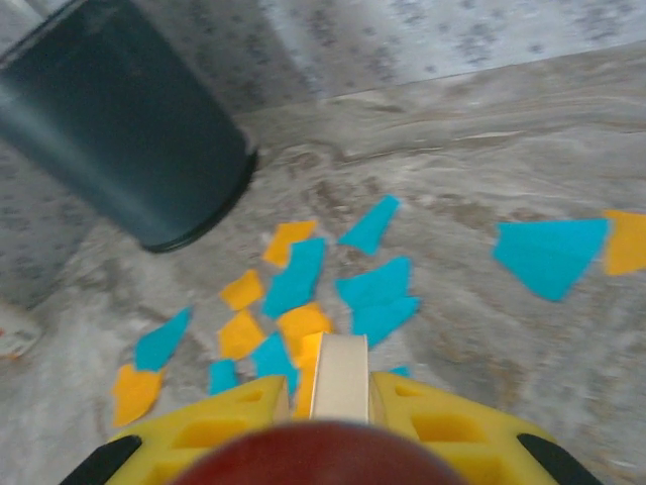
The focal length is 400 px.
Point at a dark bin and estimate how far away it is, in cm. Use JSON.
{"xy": [102, 105], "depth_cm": 40.5}
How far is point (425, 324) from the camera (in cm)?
31.0
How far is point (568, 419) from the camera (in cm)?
23.3
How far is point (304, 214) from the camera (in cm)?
45.7
